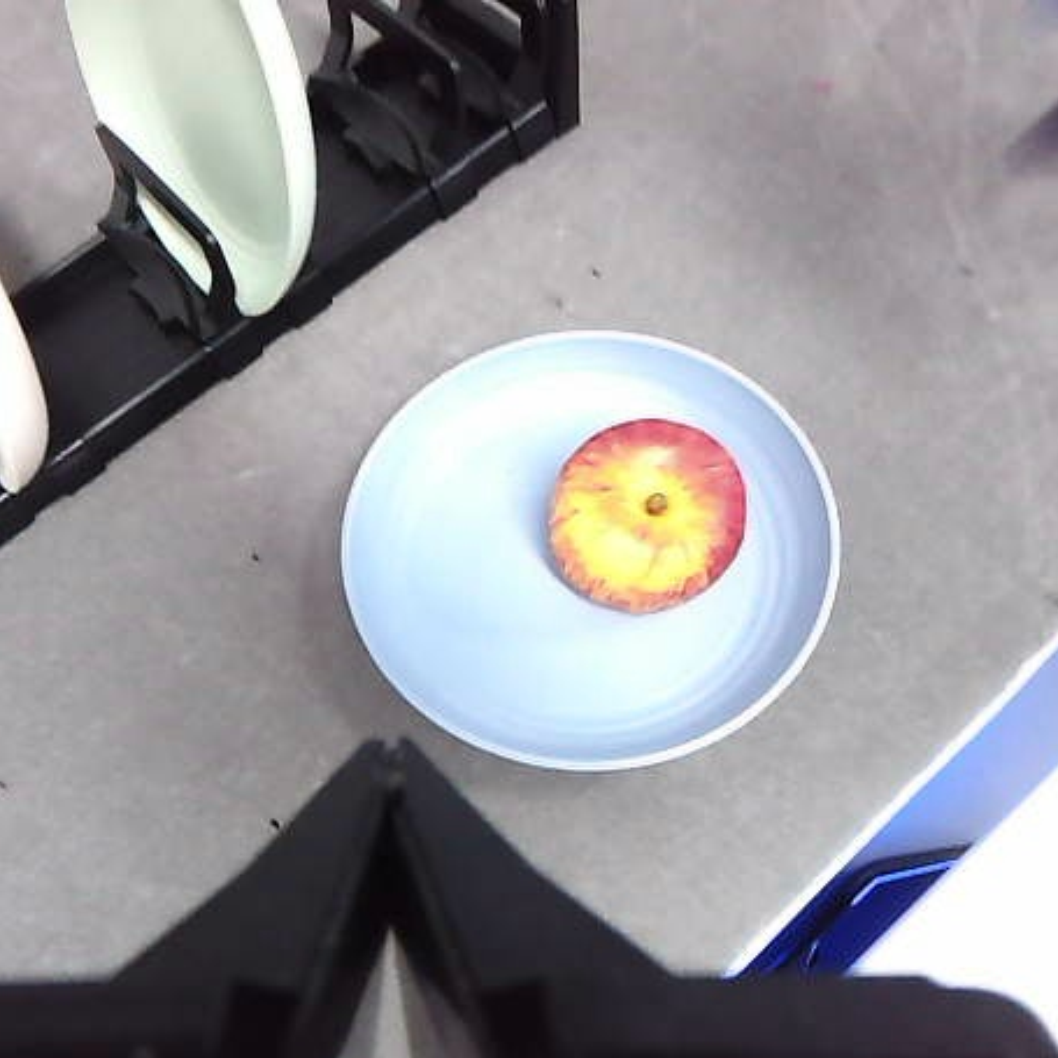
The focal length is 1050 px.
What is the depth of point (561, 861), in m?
0.40
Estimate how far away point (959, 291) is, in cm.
47.1
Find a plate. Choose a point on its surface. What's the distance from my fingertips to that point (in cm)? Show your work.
Where the fingertips would meet: pixel (395, 813), depth ~ 12.3 cm
Plate: pixel (463, 580), depth ~ 45.1 cm
Ahead = object depth - fingertip depth = 45.1 - 12.3 = 32.8 cm
Right of the fingertips ~ 3.2 cm
Down from the fingertips ~ -2.1 cm
Straight-line distance = sqrt(ahead**2 + right**2 + down**2) = sqrt(32.8**2 + 3.2**2 + (-2.1)**2) = 33.0 cm
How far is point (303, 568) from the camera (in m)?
0.47
